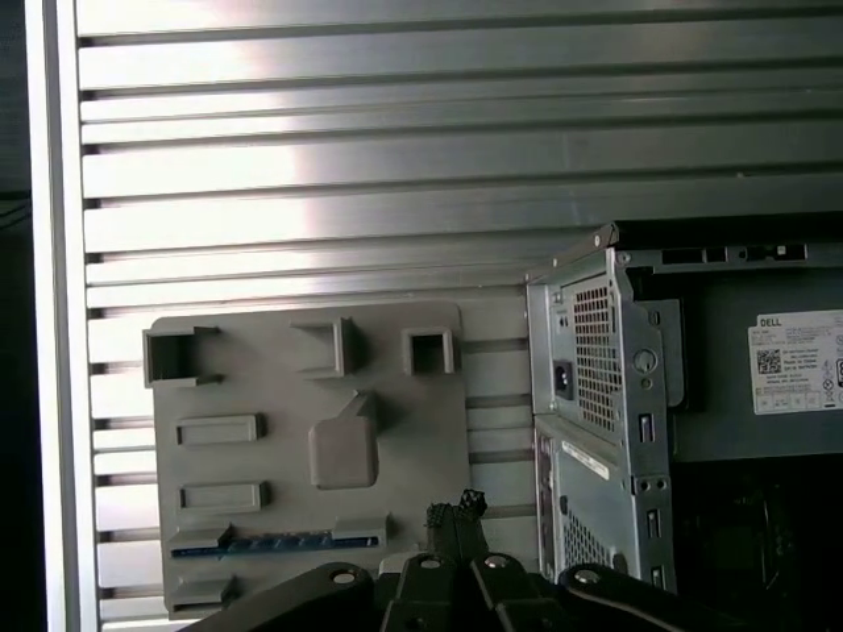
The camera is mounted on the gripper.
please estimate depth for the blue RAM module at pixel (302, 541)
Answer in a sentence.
The range from the camera to the blue RAM module at pixel (302, 541) is 351 mm.

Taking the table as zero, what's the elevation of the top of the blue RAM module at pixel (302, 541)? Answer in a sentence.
The top of the blue RAM module at pixel (302, 541) is 28 mm above the table.

